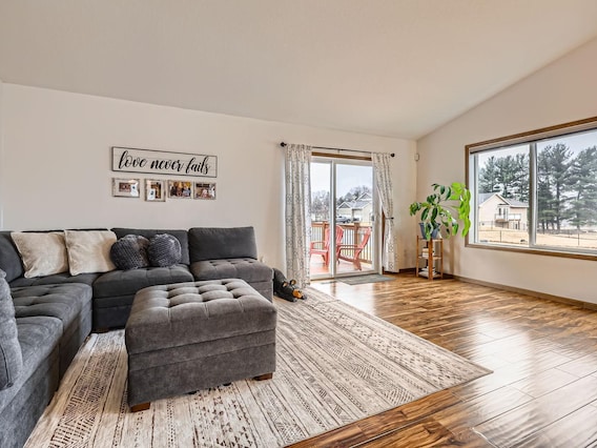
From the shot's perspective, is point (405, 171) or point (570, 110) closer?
point (570, 110)

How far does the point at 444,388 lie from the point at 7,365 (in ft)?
6.88

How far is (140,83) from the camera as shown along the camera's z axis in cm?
305

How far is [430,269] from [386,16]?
3.44 meters

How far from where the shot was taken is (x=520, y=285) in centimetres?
395

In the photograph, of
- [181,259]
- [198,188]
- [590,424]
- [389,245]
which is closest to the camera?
[590,424]

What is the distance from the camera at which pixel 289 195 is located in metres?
4.13

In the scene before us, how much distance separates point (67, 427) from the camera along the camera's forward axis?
1.33m

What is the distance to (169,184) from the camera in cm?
354

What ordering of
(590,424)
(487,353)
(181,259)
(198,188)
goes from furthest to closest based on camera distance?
1. (198,188)
2. (181,259)
3. (487,353)
4. (590,424)

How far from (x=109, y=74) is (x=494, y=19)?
3762 mm

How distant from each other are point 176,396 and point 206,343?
33cm

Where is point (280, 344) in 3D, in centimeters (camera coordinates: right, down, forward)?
(-15, 93, 228)

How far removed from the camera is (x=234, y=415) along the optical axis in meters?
1.46

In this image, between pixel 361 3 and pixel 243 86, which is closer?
pixel 361 3

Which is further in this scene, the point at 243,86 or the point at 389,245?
the point at 389,245

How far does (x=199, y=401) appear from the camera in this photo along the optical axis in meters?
1.56

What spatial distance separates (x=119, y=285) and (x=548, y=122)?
196 inches

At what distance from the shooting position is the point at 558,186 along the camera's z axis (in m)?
3.68

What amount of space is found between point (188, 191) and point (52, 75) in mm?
1727

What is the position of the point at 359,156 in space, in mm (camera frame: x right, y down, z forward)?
(972, -1089, 4768)

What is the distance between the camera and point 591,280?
3.36 meters

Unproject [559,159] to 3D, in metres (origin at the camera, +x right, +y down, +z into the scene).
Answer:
(3.10, -0.77, 3.67)
